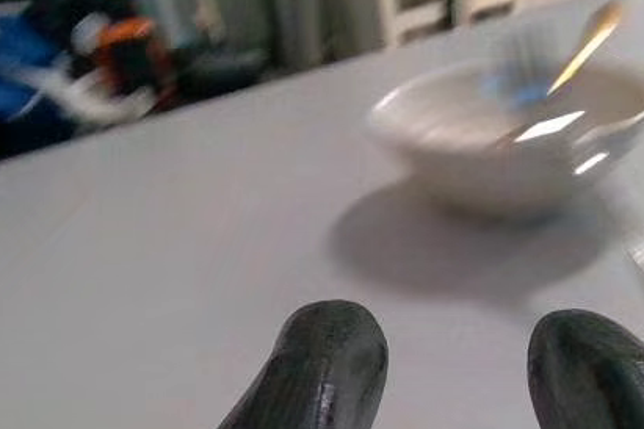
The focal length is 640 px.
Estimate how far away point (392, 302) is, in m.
0.31
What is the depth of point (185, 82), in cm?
75.2
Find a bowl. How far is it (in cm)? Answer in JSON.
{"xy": [447, 121], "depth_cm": 40.5}
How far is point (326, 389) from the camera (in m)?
0.07
